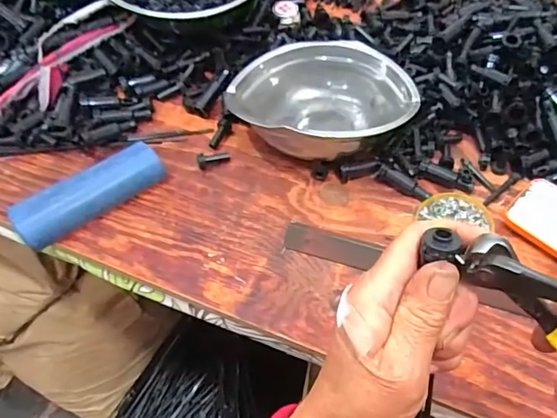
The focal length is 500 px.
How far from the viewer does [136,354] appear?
1.11 metres

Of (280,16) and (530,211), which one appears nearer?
(530,211)

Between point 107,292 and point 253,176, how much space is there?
0.49 m

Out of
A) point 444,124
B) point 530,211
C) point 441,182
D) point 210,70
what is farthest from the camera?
point 210,70

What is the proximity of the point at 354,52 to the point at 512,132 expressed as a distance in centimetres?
22.0

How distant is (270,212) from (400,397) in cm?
37.7

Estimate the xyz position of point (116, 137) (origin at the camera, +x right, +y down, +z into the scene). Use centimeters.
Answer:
(-19.5, -8.5, 66.8)

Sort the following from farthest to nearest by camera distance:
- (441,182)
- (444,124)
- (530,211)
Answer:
(444,124), (441,182), (530,211)

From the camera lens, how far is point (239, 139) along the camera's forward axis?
2.162 feet

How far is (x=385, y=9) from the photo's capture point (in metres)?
0.78

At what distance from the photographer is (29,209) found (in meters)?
0.58

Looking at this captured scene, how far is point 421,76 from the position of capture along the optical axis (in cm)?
65.5

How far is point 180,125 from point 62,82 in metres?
0.16

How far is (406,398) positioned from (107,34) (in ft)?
2.26

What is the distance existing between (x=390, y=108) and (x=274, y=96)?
0.15 meters

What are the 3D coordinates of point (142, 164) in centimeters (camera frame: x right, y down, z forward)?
(-15.2, -4.9, 61.7)

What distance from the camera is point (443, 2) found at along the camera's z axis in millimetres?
772

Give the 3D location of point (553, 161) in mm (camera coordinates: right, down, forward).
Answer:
(326, -57, 561)

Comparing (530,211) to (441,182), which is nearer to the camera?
(530,211)

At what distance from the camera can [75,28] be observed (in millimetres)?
767

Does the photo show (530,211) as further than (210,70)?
No

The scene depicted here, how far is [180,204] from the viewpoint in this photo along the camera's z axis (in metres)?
0.60

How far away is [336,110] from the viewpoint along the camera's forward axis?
673mm
